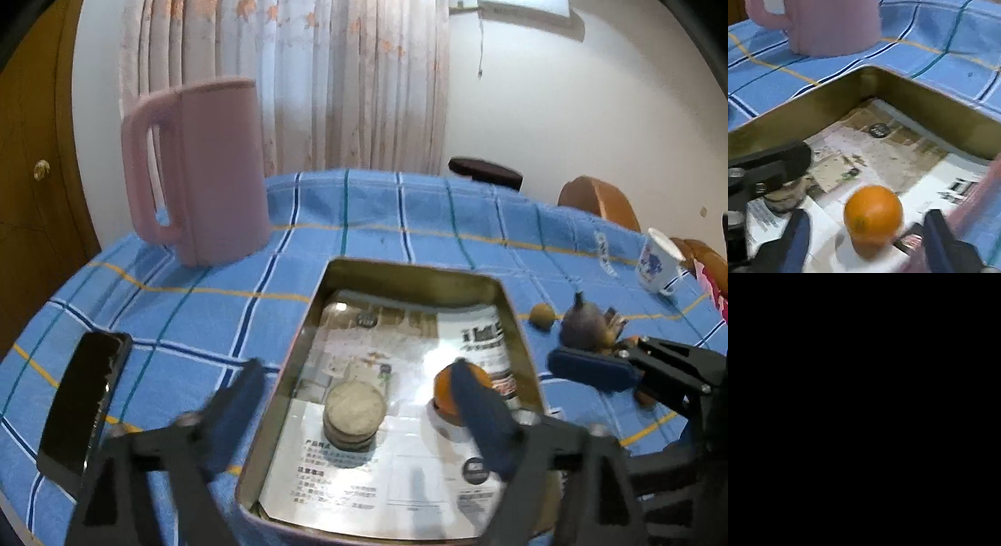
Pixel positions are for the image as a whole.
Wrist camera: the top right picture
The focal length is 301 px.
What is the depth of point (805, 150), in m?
0.148
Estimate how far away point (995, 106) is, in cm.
28.3
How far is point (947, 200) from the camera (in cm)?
19.6
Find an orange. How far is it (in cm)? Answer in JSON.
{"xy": [873, 216], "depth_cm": 15.0}
